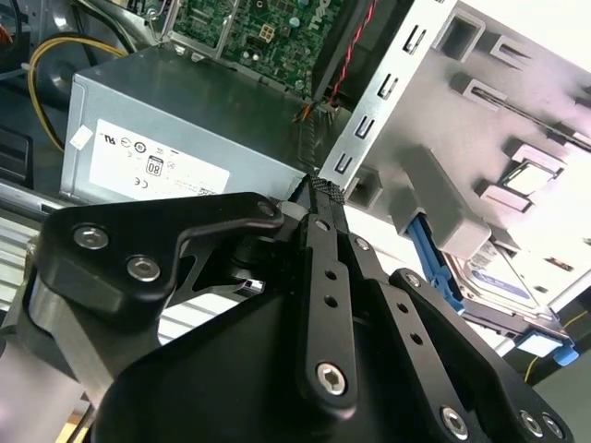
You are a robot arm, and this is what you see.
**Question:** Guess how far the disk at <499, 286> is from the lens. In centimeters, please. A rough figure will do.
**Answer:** 30 centimeters.

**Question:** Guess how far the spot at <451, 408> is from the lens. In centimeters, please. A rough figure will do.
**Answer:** 7 centimeters.

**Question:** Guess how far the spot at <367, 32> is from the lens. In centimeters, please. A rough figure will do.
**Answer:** 17 centimeters.

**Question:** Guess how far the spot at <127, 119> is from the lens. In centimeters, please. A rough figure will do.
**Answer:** 20 centimeters.

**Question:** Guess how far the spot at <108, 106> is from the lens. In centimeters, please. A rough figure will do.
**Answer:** 20 centimeters.

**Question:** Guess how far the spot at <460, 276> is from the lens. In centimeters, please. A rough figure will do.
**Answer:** 29 centimeters.

